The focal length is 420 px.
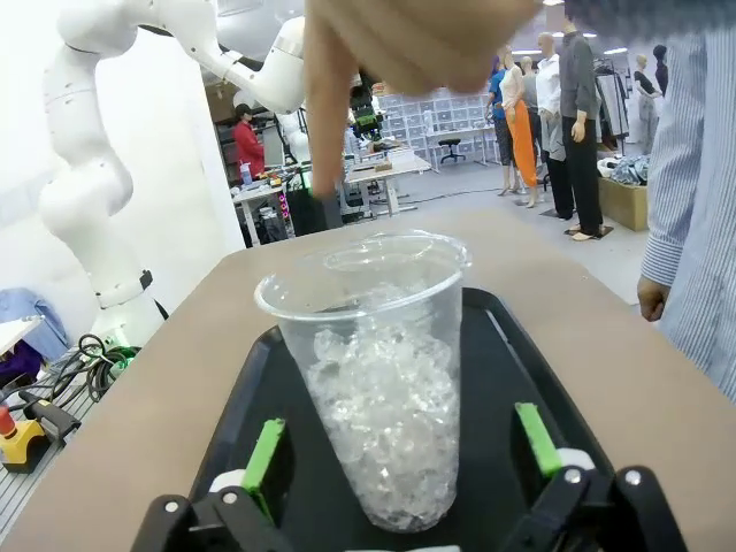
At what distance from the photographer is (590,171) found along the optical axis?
2.68m

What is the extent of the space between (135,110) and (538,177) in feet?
11.72

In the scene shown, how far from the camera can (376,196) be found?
451.2 cm

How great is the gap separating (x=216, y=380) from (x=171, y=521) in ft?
1.09

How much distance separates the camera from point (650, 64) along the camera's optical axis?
3.54 meters

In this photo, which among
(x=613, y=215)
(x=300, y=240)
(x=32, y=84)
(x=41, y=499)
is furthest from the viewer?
(x=613, y=215)

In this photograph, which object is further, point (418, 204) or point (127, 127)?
point (418, 204)

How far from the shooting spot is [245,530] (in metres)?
0.08

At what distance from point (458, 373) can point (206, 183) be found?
175.8cm

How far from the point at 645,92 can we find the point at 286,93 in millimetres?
5157

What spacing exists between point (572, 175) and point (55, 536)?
3.32 m

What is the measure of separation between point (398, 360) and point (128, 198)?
2.601ft

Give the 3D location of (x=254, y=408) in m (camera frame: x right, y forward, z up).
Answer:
(-0.088, 0.334, -0.100)

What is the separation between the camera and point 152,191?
5.478 ft

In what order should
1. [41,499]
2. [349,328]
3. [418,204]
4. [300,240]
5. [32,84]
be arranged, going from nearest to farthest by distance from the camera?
[349,328], [41,499], [300,240], [32,84], [418,204]

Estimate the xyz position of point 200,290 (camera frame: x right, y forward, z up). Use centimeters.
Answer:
(-28.1, 70.5, -0.2)

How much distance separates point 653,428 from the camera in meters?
0.20

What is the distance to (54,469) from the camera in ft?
0.97

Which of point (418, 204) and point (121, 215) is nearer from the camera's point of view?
point (121, 215)

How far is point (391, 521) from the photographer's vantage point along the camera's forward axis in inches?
7.66

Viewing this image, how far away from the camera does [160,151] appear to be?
1615 millimetres

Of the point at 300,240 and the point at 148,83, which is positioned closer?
the point at 300,240

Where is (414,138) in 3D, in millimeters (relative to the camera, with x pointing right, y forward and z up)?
(718, 5269, 1992)
